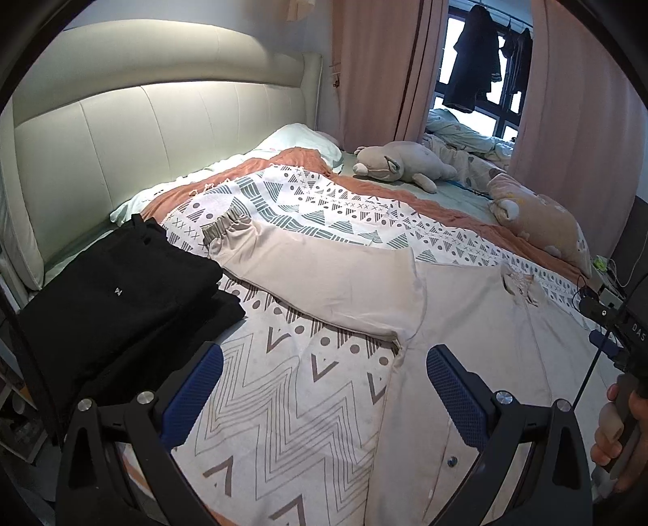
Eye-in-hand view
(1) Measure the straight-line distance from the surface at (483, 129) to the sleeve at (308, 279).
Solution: Estimated: 237.8 centimeters.
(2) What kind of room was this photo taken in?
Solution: It was taken in a bedroom.
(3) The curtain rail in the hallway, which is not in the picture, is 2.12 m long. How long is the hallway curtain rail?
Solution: The hallway curtain rail is 2.12 m long.
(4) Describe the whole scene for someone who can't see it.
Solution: A light-coloured shirt is spread out over a patterned cover, with a pile of folded black clothing to its left. Soft toys lie farther back, and pink curtains hang beside a window with dark clothes in front of it. Blue-padded gripper jaws reach in from the bottom, and a hand is visible at the right edge.
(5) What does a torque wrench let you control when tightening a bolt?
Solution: It lets you control how much turning force is applied to the bolt.
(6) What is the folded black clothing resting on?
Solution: The bed
